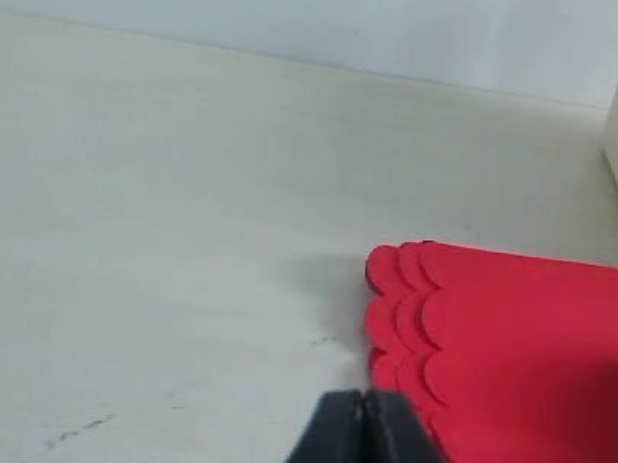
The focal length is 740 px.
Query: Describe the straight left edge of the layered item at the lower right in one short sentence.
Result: Its left edge isn't straight; it is scalloped, with rounded curves.
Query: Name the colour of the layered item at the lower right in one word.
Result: Red
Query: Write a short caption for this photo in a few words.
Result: Red scalloped layers on a pale surface
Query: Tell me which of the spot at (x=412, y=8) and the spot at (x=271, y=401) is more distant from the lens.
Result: The spot at (x=412, y=8).
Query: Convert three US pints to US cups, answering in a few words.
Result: Six US cups
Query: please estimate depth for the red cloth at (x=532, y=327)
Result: 0.384 m.
